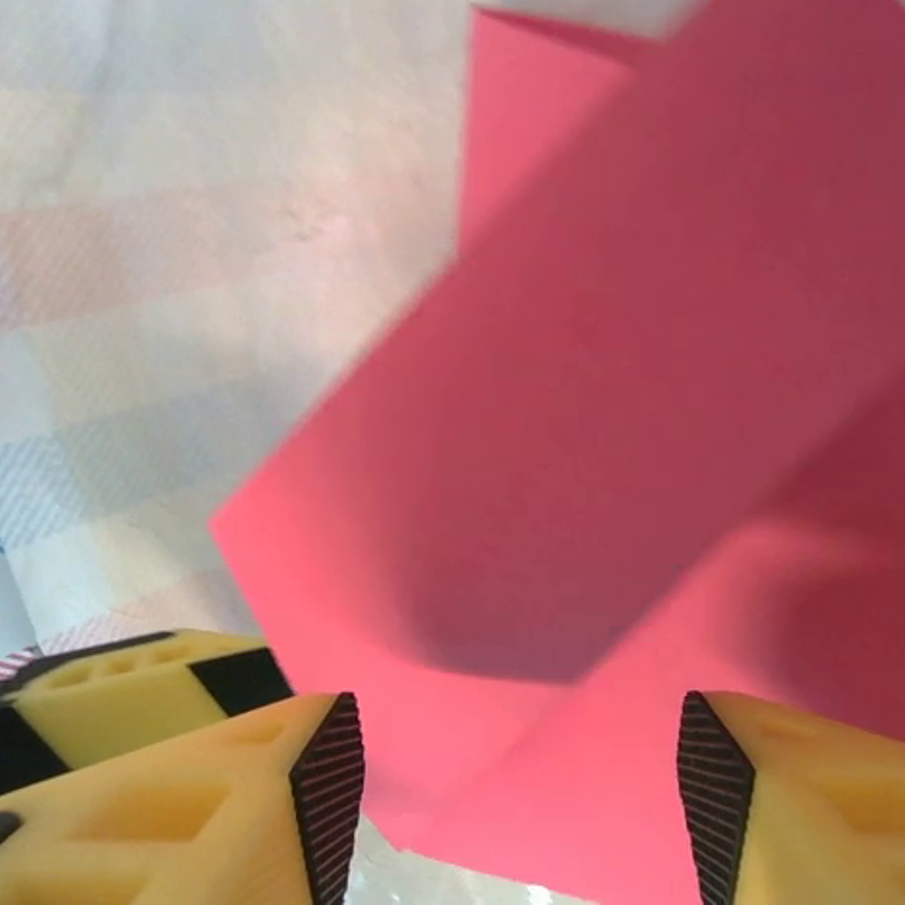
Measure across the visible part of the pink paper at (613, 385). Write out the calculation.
Actual size ≈ 5.3 cm
Opposite edges: (476, 237), (737, 519)
Size in the image = √((737 - 476)² + (519 - 237)²) = 384 px
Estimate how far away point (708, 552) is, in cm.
9.8
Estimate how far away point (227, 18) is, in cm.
13.7
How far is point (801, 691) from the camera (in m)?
0.096
